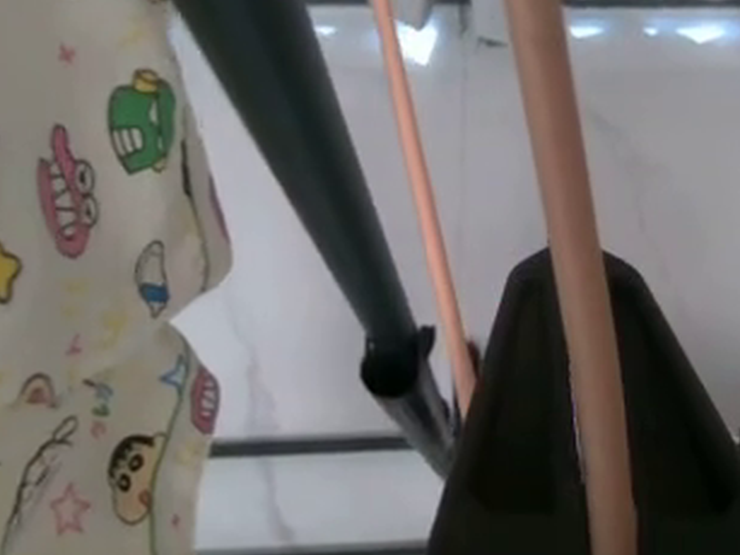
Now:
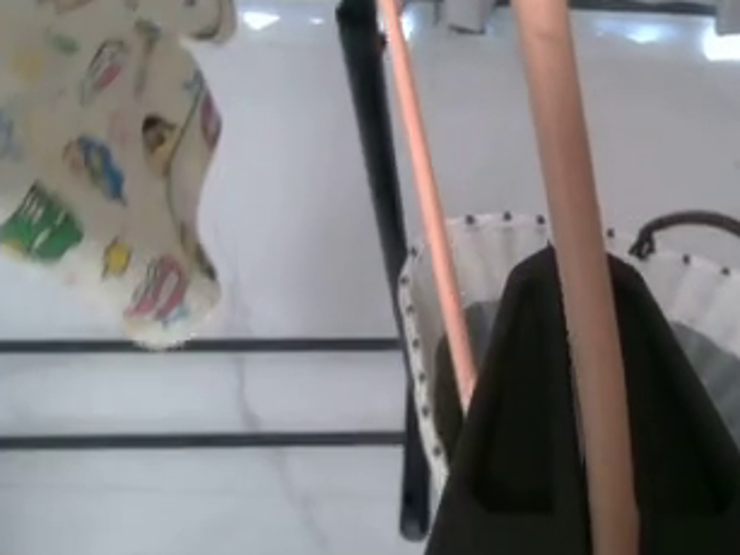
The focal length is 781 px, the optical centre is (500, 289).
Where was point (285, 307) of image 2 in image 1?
[310, 396]
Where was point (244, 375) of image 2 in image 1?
[273, 480]
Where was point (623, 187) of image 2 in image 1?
[685, 230]
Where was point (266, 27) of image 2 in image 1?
hidden
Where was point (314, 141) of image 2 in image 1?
hidden
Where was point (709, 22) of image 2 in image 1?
out of view
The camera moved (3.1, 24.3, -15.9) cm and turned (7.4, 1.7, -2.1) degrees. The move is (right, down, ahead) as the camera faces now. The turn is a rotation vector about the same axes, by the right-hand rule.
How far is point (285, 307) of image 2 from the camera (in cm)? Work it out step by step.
In image 1: (310, 396)
Lens distortion: small
With the camera's turn undone = (310, 396) rotated by (-7.4, -1.7, 2.1) degrees = (274, 495)
Shift in y = 495 − 307 = 188 px
Pixels from centre = 495 − 289 = 206 px
Depth = (focal length × move down − pixels from centre × move ahead) ÷ shift = (781 × 24.3 − 206 × (-15.9)) ÷ 188 = (18978.3 − (-3275.4)) ÷ 188 = 22253.7 ÷ 188 = 118.4 cm
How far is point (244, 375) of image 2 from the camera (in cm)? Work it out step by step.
In image 1: (273, 480)
Lens distortion: small
With the camera's turn undone = (273, 480) rotated by (-7.4, -1.7, 2.1) degrees = (229, 584)
Shift in y = 584 − 375 = 209 px
Pixels from centre = 584 − 289 = 295 px
Depth = (focal length × move down − pixels from centre × move ahead) ÷ shift = (781 × 24.3 − 295 × (-15.9)) ÷ 209 = (18978.3 − (-4690.5)) ÷ 209 = 23668.8 ÷ 209 = 113.2 cm
